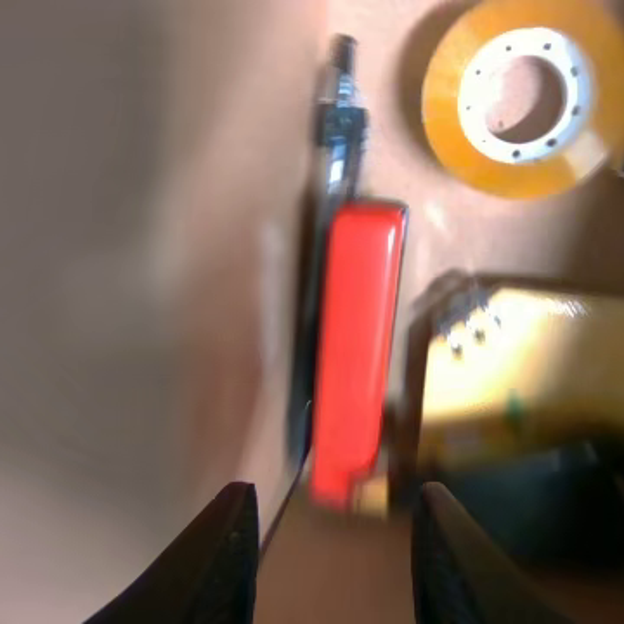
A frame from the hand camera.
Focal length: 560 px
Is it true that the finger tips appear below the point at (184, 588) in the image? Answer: No.
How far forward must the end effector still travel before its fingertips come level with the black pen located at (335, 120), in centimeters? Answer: 11.9 cm.
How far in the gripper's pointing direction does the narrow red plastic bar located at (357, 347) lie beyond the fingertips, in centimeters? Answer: 7.5 cm.
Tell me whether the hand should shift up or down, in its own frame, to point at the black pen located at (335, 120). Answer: Up.
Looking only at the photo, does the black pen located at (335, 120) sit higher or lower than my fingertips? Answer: Higher.
